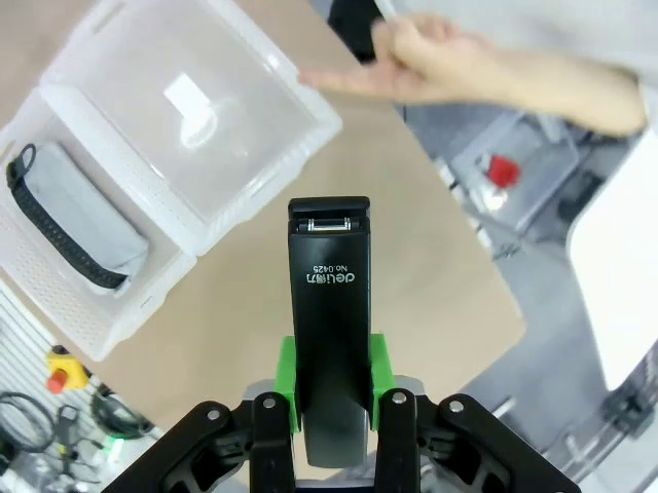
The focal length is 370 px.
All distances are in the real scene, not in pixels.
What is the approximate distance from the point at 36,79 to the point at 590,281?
0.970 m

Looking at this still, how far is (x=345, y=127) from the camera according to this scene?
17.50 inches

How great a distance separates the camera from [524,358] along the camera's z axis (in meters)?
1.827

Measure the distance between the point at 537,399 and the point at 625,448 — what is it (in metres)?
1.663

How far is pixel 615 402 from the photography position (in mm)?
2192

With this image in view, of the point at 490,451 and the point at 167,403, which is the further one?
the point at 167,403

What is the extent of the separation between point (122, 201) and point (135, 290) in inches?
4.83

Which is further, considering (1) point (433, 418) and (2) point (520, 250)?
(2) point (520, 250)

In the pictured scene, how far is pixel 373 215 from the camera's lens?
48.7cm

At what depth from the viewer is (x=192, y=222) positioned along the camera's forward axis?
0.424m

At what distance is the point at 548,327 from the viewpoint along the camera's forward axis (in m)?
1.786

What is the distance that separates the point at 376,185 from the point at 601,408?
10.012 feet

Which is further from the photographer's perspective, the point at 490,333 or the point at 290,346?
the point at 490,333

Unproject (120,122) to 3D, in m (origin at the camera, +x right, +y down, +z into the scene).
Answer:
(-0.258, -0.161, 0.391)

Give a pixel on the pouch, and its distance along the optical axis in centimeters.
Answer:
(83,231), 39.3 centimeters

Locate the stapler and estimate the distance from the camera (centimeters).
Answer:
(329, 309), 12.1 centimeters

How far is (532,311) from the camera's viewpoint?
1727mm

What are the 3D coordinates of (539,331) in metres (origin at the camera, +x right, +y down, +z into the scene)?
(1.134, 0.422, 1.780)

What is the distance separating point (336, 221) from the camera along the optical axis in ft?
0.397
